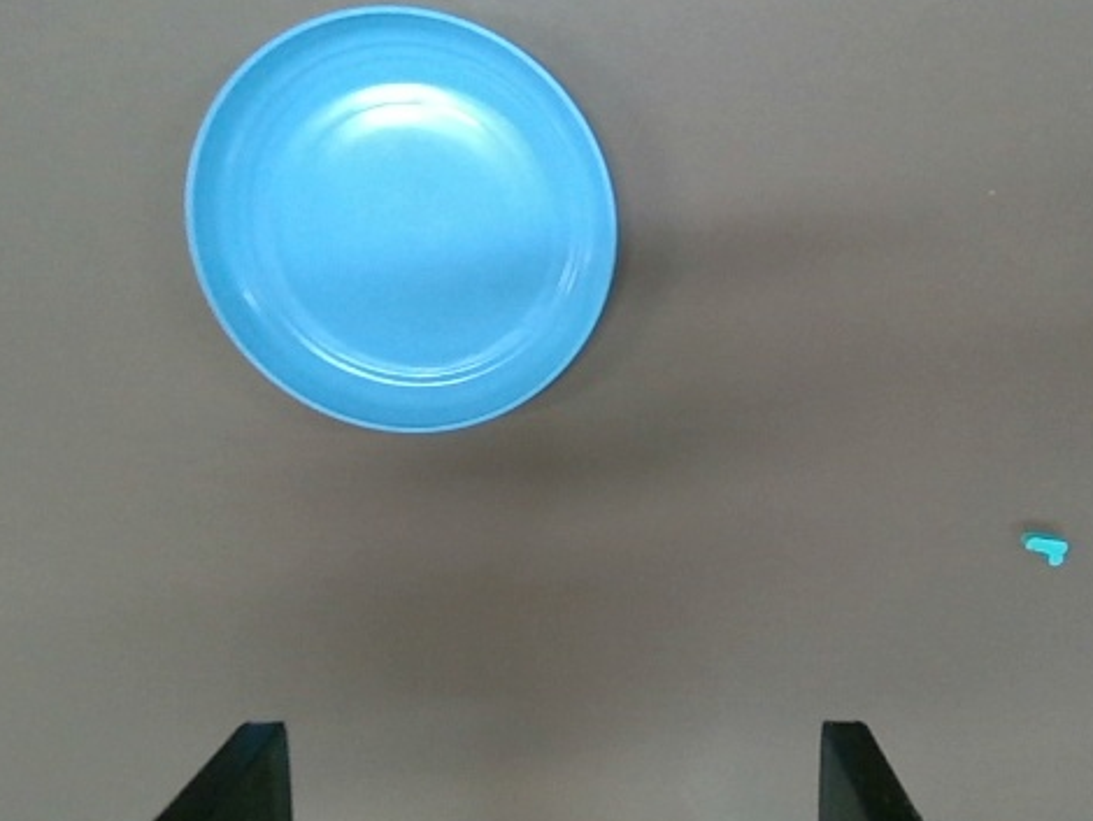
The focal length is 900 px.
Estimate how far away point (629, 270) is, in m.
0.46
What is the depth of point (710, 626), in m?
0.53
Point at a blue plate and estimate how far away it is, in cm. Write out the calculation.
Position in the image: (403, 222)
Endpoints: (187, 219), (615, 219)
Apparent span = 615 - 187 = 428 px
Physical span ≈ 19.6 cm
Distance = focal length * physical span / apparent span = 900 * 19.6 / 428 = 41.2 cm
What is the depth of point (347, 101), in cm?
41.6
